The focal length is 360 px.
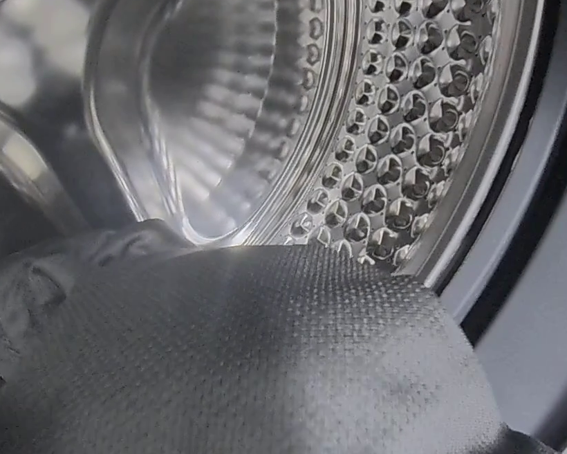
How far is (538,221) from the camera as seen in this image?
98 mm

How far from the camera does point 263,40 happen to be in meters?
0.298

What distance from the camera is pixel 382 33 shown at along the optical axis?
0.275 meters

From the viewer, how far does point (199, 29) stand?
0.250 meters

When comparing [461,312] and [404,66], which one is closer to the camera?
[461,312]

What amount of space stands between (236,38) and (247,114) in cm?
6.6

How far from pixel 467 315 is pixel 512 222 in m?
0.038

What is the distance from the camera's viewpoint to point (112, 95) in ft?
0.729

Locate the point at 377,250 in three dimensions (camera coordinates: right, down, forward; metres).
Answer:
(0.073, 0.018, 0.275)

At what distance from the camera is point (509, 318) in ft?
0.348

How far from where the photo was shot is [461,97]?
224 mm

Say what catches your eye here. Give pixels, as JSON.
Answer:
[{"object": "dark cloth", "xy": [247, 407]}]

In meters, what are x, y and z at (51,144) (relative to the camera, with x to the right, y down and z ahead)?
(-0.148, -0.056, 0.212)

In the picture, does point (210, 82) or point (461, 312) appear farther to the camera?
point (210, 82)

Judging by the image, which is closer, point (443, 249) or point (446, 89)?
point (443, 249)

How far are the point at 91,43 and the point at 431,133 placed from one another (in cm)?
23.1

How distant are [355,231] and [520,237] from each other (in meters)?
0.194

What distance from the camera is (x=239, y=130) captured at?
320 millimetres
